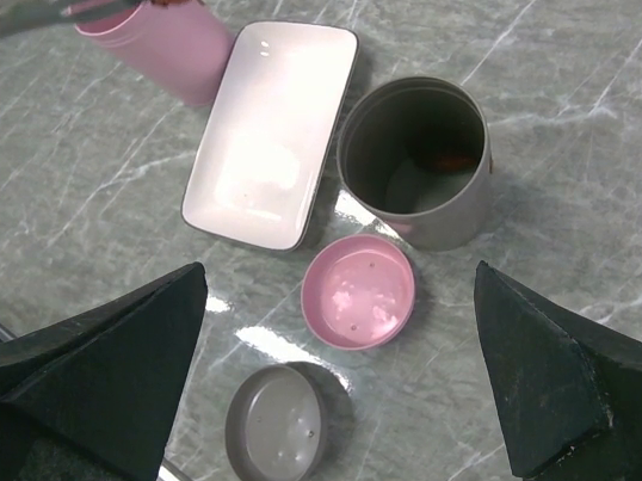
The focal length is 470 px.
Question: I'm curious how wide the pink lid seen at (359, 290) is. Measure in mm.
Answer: about 110 mm

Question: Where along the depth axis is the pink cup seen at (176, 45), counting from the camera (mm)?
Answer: about 482 mm

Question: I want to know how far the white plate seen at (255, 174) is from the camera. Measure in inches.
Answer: about 20.5 in

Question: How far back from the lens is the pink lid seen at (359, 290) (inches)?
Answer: about 18.3 in

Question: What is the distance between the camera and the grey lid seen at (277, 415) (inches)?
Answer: about 18.3 in

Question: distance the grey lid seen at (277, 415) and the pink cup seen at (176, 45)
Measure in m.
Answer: about 0.390 m

